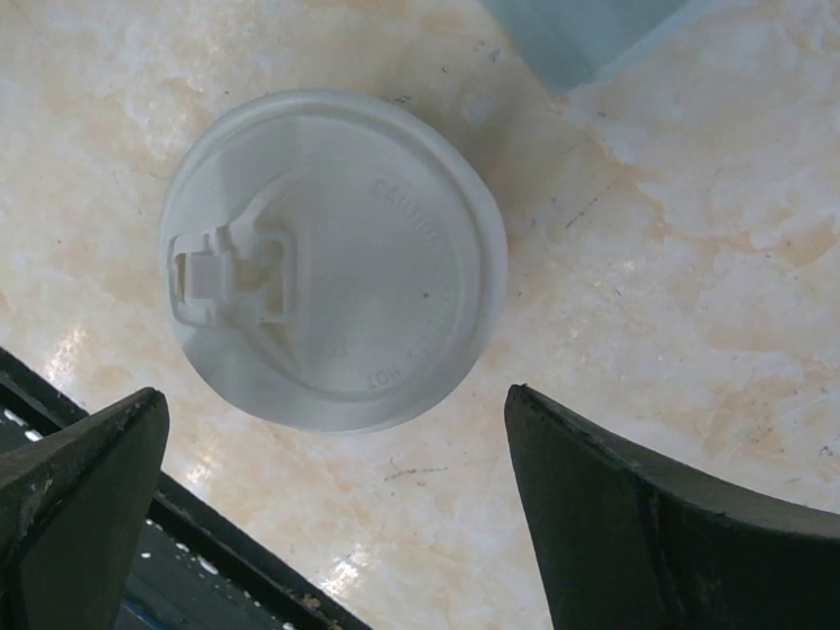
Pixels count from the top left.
**Question:** Tell me if the round white plastic lid at (332, 230) would slide into a 2 inches opening without touching the sides. Return a boolean.
**Answer:** false

**Question:** distance from camera to the round white plastic lid at (332, 230)? Answer in inches.
**Answer:** 5 inches or so.

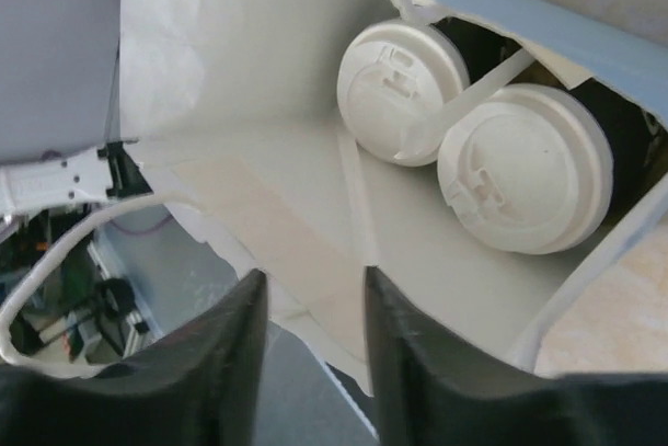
**Question:** distance from camera to the round white plastic lid at (523, 152)? Answer in inches.
**Answer:** 9 inches or so.

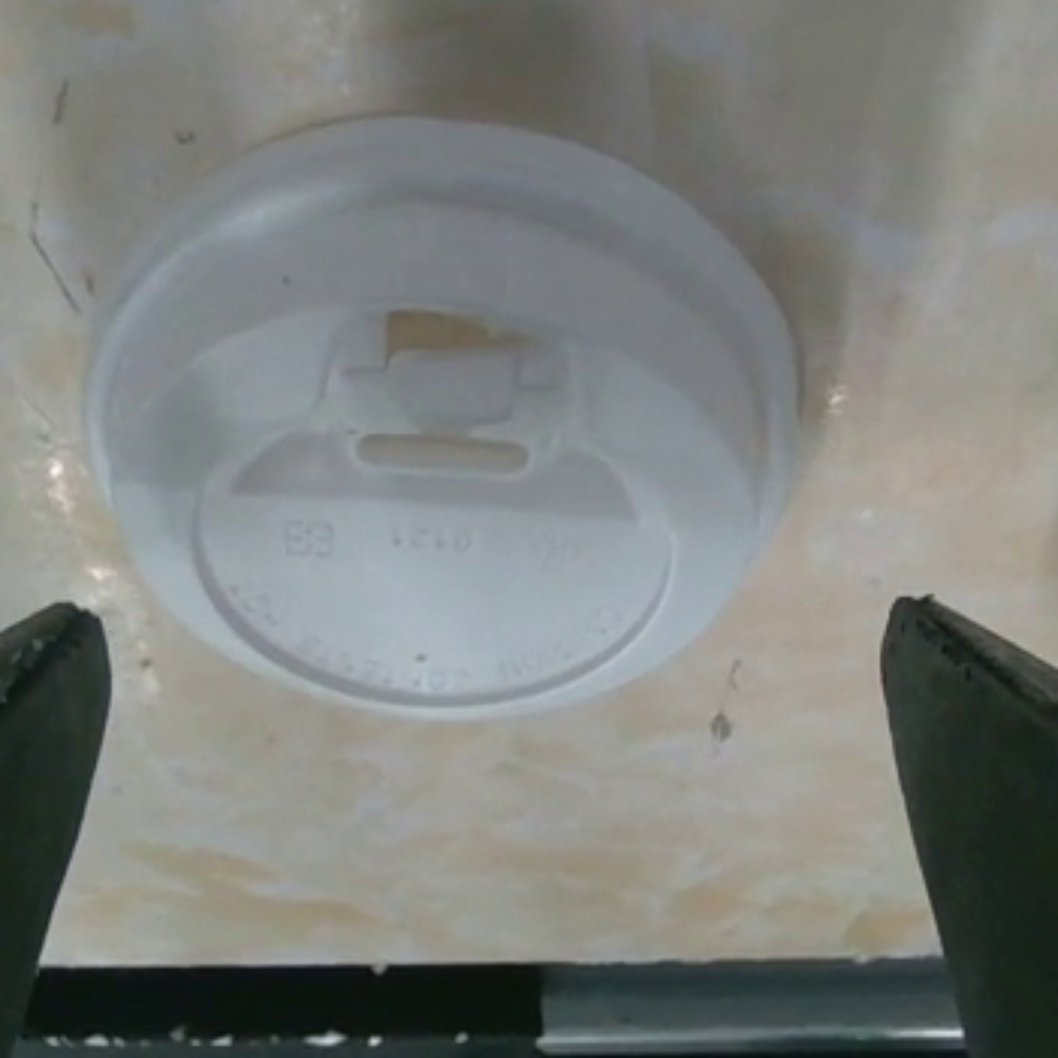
**Question:** distance from camera to the round white plastic lid at (444, 393)? Answer in inches.
**Answer:** 6 inches or so.

